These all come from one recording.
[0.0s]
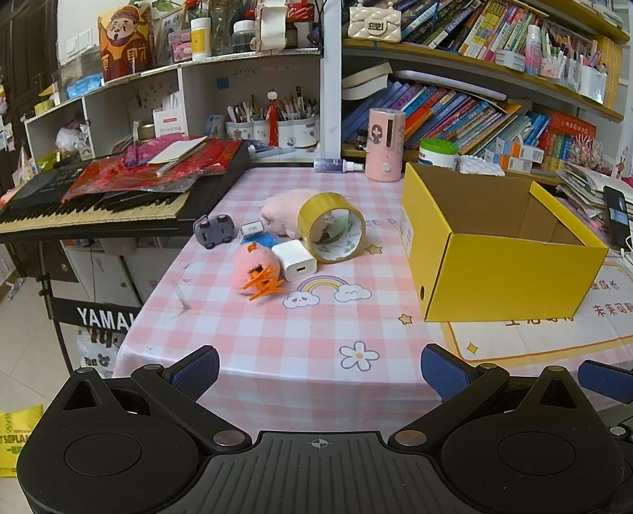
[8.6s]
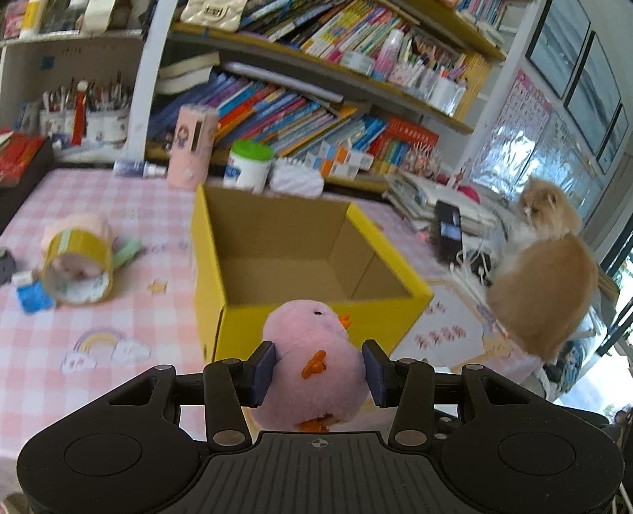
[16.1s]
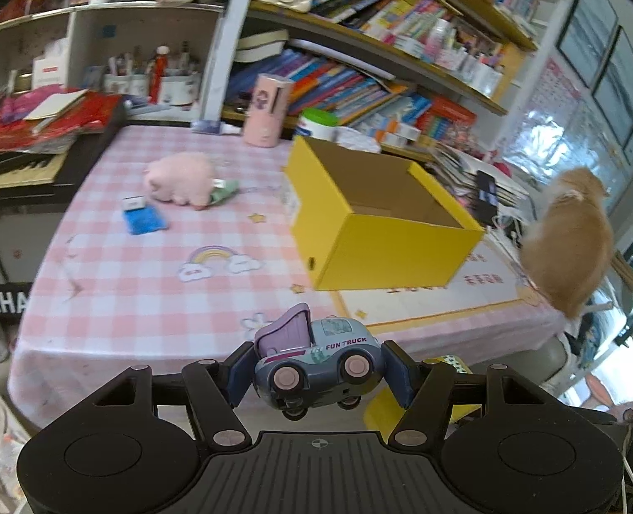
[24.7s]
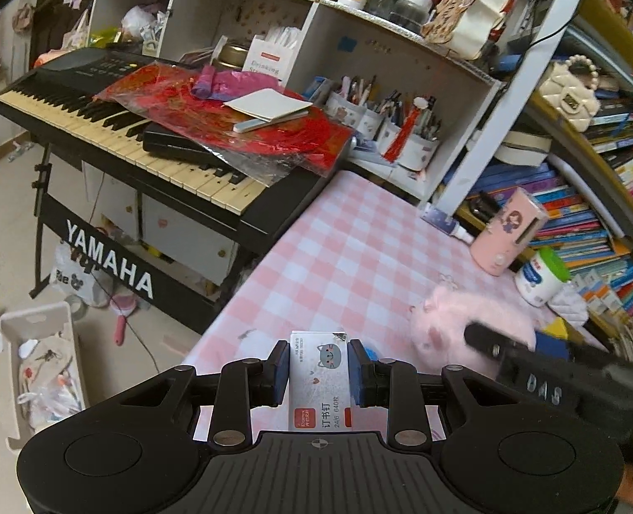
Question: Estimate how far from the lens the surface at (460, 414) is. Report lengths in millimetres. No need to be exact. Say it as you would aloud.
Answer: Sixty-seven millimetres.

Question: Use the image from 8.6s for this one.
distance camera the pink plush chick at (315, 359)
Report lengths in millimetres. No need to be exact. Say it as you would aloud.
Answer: One hundred twenty-three millimetres.

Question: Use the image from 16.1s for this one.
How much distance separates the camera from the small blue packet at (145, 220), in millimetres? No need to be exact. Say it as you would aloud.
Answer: Three hundred fifty-seven millimetres.

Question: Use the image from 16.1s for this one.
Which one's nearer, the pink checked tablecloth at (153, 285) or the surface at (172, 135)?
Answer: The pink checked tablecloth at (153, 285).

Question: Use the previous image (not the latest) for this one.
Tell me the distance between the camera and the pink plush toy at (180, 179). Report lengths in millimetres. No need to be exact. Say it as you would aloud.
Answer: Three hundred ninety-two millimetres.

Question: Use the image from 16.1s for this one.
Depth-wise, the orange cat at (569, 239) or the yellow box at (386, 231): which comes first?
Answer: The yellow box.

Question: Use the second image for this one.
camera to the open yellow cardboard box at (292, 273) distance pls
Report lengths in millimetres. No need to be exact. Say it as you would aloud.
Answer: Four hundred eighty-seven millimetres.

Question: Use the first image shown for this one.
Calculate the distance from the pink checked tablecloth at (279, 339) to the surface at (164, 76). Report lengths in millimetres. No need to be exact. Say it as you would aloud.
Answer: One thousand eighty-one millimetres.

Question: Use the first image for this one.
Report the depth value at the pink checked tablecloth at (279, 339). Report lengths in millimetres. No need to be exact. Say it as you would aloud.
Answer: Three hundred twenty-one millimetres.

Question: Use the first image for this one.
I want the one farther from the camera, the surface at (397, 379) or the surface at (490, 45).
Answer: The surface at (490, 45).

